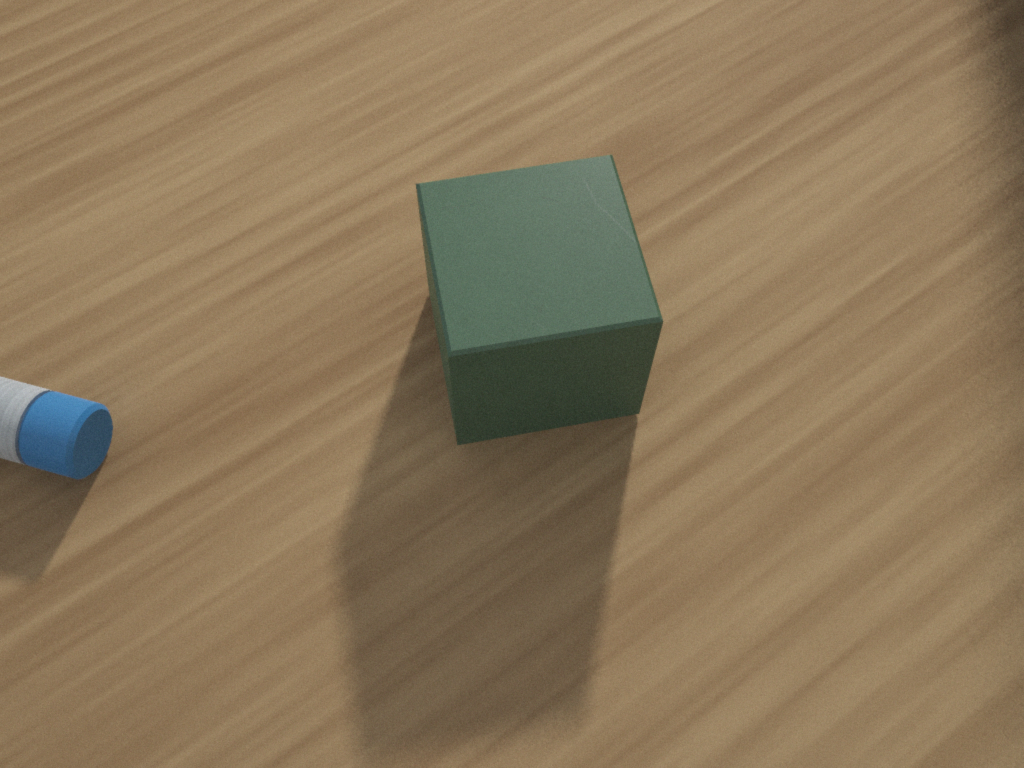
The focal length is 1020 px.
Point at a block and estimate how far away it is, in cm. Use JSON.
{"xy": [538, 297], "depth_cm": 19.2}
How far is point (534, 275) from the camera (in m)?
0.194
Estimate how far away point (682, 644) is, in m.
0.202
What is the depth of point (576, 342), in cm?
19.1
